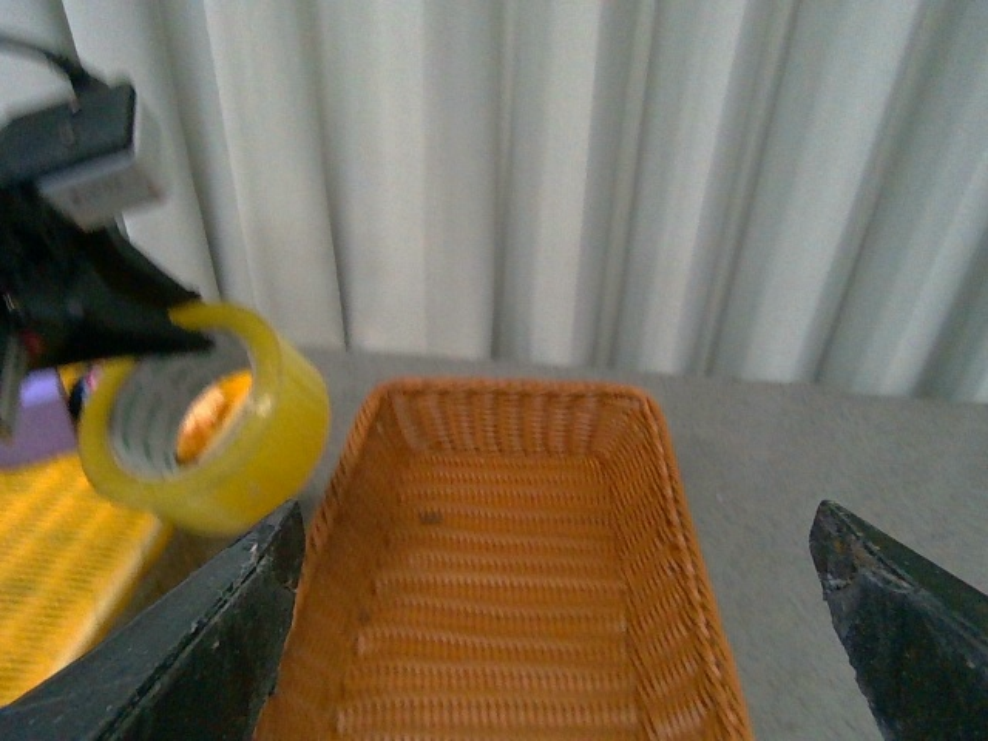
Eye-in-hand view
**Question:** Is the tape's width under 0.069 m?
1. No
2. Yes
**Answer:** 1

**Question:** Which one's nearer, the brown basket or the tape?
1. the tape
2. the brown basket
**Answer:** 1

